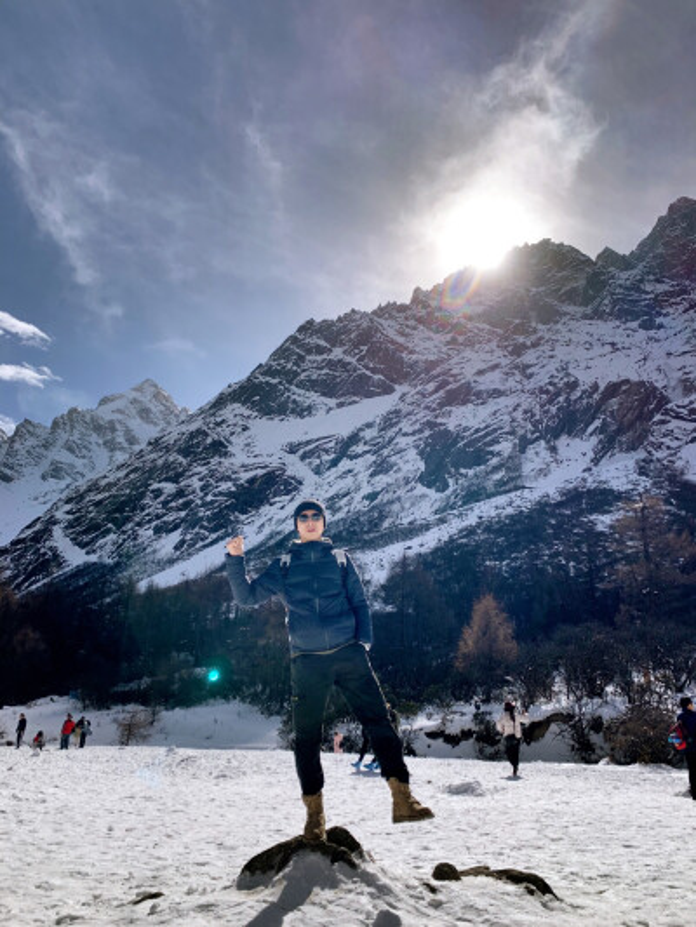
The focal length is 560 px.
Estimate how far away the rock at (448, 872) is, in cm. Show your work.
Edges: (431, 874), (460, 873)
True size ≈ 12.8 cm
Apparent size = √((460 − 431)² + (874 − 873)²) = 29 px
Depth = focal length × true size ÷ apparent size = 560 × 12.8 ÷ 29 = 247.2 cm
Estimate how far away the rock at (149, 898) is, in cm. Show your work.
Edges: (129, 903), (163, 894)
True size ≈ 15.5 cm
Apparent size = √((163 − 129)² + (903 − 894)²) = 35 px
Depth = focal length × true size ÷ apparent size = 560 × 15.5 ÷ 35 = 248.0 cm
